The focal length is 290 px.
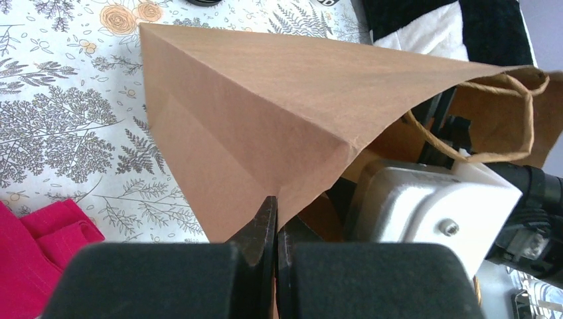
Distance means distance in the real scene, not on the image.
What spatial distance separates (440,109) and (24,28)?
0.407 meters

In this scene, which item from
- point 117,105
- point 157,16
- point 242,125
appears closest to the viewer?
point 242,125

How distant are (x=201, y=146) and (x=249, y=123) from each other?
69mm

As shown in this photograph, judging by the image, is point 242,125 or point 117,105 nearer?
point 242,125

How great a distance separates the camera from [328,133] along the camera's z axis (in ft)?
0.320

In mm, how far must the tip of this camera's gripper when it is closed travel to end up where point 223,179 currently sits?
42

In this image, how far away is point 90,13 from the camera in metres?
0.335

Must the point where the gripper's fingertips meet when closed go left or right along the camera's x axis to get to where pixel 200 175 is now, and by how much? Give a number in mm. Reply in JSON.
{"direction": "left", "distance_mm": 55}

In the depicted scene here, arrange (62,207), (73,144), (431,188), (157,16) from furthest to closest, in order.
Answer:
(157,16)
(73,144)
(62,207)
(431,188)

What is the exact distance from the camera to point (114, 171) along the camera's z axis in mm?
324

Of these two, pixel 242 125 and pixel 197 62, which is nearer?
pixel 242 125

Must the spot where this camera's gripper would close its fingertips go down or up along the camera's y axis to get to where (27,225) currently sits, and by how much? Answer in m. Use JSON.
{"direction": "down", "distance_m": 0.041}

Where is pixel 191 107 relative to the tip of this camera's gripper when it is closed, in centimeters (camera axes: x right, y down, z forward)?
(-6.3, -5.8, 5.4)

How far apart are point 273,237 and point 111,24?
37.8 centimetres

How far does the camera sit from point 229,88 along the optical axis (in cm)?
15.1

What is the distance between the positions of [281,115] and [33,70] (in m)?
0.330

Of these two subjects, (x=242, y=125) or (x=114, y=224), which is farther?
(x=114, y=224)

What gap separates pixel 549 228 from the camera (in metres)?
0.140

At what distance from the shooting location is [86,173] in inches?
12.21

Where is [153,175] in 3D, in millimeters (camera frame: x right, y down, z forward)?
(-157, 16, 345)

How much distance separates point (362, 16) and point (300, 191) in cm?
59.4

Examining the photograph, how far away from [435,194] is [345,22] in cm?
55.2

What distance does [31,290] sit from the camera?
25.4 centimetres

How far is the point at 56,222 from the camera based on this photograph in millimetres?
275

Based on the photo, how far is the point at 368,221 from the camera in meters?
0.102

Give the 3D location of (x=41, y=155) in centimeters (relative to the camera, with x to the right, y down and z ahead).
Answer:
(-25.1, -0.7, 29.3)

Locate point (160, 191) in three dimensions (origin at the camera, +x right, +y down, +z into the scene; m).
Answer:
(-0.149, 0.035, 0.346)
